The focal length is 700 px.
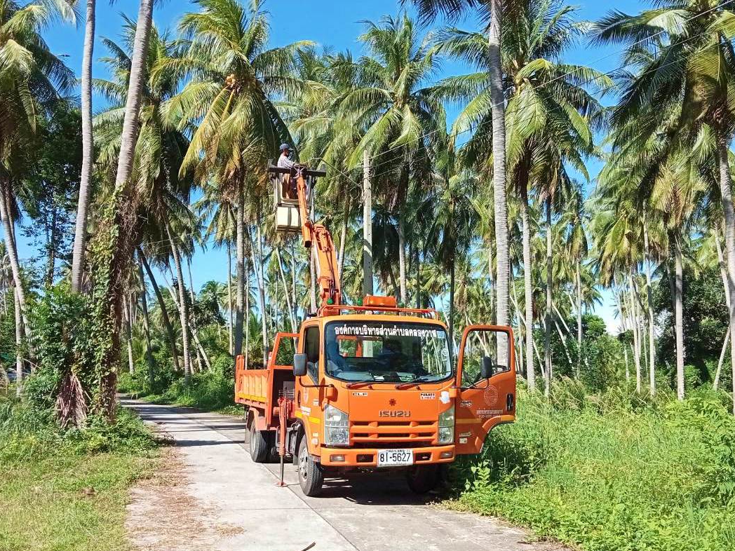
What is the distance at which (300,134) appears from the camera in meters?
27.9

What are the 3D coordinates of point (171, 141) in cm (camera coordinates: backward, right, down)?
(-2582, -725, -496)

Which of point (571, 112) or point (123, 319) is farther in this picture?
point (571, 112)

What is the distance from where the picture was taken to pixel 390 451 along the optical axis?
8514 millimetres

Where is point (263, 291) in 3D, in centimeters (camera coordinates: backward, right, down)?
(-3477, -521, 83)

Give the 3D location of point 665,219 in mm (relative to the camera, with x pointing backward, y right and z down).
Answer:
(-27110, 11579, -2183)

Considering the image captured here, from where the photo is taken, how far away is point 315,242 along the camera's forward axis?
39.2 ft

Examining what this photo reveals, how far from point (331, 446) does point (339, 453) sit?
0.42 feet

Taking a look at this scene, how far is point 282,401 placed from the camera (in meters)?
10.7

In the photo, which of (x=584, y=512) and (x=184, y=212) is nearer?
(x=584, y=512)

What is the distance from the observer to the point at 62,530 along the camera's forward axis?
7.04 meters

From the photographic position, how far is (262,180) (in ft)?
71.1

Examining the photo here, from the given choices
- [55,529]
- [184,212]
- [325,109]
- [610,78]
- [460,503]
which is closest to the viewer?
[55,529]

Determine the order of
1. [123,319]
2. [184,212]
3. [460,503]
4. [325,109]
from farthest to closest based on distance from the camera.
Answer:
[184,212] > [325,109] > [123,319] > [460,503]

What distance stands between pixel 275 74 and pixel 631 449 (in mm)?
15804

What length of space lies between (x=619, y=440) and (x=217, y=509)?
20.5 feet

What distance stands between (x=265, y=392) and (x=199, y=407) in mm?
15157

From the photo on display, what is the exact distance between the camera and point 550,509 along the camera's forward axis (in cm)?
758

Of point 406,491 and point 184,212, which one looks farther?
point 184,212

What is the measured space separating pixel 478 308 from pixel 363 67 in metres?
39.0

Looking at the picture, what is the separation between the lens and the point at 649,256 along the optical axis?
32510 millimetres

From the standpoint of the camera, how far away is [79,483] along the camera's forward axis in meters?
9.65

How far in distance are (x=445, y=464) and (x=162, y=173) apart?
64.5ft
